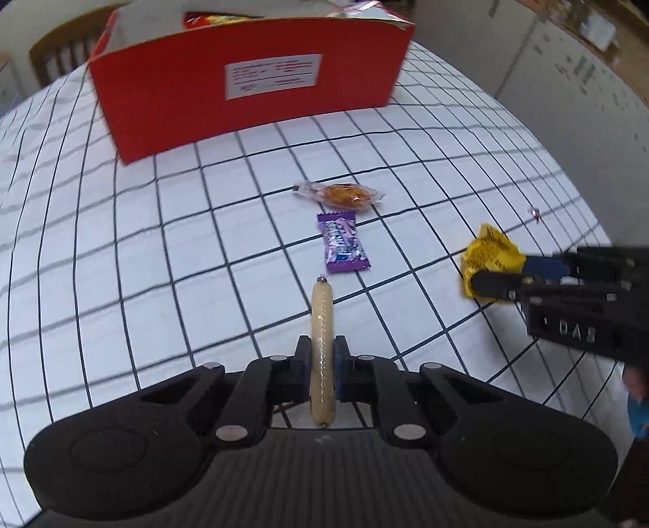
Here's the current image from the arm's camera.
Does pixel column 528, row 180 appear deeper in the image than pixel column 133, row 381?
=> yes
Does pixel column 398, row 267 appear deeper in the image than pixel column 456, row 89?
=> no
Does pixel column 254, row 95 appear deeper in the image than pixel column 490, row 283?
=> yes
